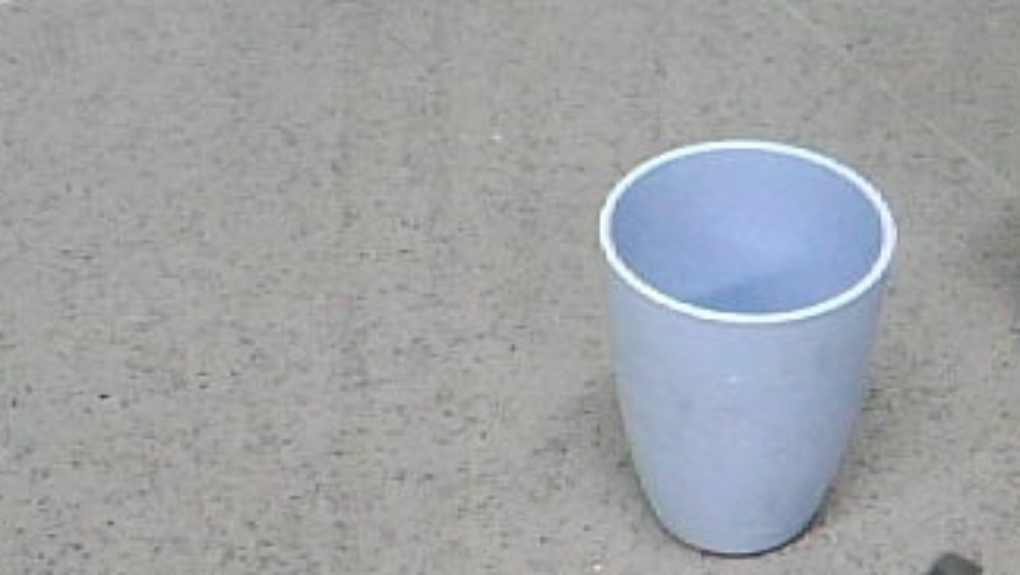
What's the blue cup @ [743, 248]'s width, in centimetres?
About 6.9 centimetres.
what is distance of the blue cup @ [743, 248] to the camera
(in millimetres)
About 454 millimetres.
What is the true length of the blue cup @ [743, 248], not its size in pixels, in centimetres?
About 11.9 centimetres.
